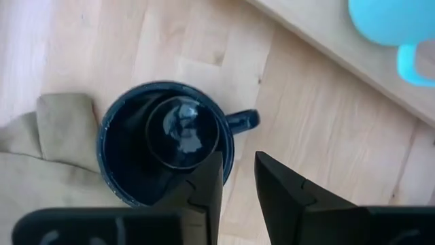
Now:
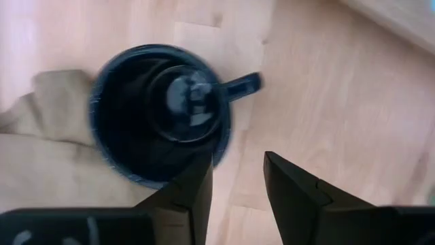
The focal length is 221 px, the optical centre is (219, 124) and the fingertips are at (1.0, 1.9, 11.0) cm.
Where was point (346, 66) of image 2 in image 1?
[330, 107]
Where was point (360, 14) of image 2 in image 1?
[338, 64]
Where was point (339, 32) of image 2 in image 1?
[324, 77]
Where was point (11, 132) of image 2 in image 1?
[3, 150]
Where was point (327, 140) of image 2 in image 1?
[312, 173]
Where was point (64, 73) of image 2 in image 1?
[70, 95]
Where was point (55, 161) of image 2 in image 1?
[47, 182]
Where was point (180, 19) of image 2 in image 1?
[184, 56]
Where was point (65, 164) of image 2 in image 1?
[58, 185]
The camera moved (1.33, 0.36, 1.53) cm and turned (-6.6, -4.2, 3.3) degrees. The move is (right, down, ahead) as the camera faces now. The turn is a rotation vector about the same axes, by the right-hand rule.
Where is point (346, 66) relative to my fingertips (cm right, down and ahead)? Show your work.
Match in image 1: (330, 107)
Lens distortion: small
With the camera's turn undone = (330, 107) rotated by (6.6, 4.2, -3.3) degrees = (351, 73)
Shift in y = 73 - 66 = 7 px, too small to triangulate
Depth ~ 21.7 cm
Right of the camera ~ 12.6 cm
Down from the camera ~ -5.8 cm
Offset = (right, down, depth) - fingertips = (12.6, -5.8, 21.7) - (1.0, 1.9, 11.0) = (11.6, -7.7, 10.7) cm
If I closed now, would that point be between the fingertips? no
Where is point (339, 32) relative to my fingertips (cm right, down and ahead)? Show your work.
Match in image 1: (324, 77)
Lens distortion: small
With the camera's turn undone = (324, 77) rotated by (6.6, 4.2, -3.3) degrees = (345, 40)
Shift in y = 40 - 32 = 8 px, too small to triangulate
Depth ~ 21.0 cm
Right of the camera ~ 11.6 cm
Down from the camera ~ -8.9 cm
Offset = (right, down, depth) - fingertips = (11.6, -8.9, 21.0) - (1.0, 1.9, 11.0) = (10.6, -10.8, 10.0) cm
If I closed now, would that point be between the fingertips? no
